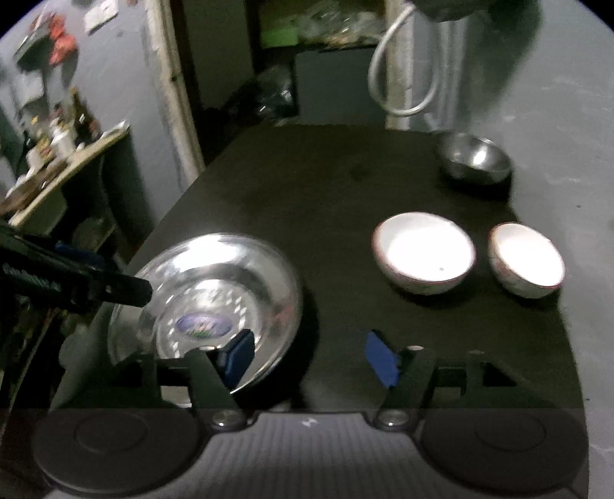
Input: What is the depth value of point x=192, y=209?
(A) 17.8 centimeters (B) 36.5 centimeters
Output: B
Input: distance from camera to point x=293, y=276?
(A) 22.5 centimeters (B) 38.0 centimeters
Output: A
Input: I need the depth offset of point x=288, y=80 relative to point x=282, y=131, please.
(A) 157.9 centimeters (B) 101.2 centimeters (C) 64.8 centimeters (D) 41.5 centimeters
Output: B
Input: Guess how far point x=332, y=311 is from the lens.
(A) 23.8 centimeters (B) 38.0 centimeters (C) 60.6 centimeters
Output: A
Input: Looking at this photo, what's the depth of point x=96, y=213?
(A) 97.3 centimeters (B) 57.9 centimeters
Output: A
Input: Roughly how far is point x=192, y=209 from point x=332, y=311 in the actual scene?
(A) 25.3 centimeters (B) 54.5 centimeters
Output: A
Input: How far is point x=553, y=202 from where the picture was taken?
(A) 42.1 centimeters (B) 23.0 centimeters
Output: B
